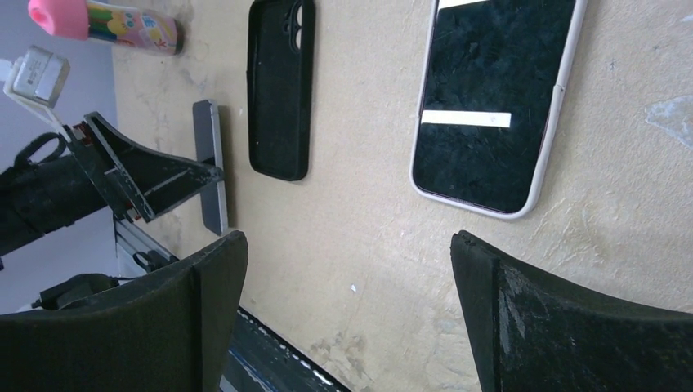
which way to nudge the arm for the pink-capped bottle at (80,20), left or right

left

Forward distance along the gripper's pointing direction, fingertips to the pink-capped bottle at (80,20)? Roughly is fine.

about 28cm

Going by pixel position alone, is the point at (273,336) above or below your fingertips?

below

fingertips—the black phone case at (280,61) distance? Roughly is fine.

about 21cm

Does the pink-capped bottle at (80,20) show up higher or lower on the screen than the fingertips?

higher

